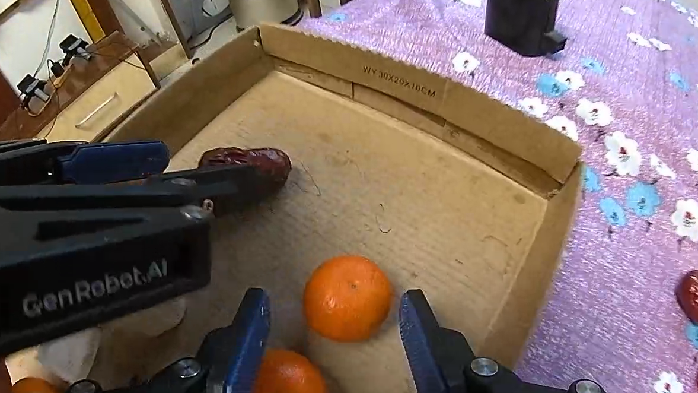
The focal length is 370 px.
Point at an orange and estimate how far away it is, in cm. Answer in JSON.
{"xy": [347, 297], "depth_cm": 12.2}
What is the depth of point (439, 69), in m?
0.219
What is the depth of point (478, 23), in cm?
26.0
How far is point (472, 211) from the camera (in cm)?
16.3
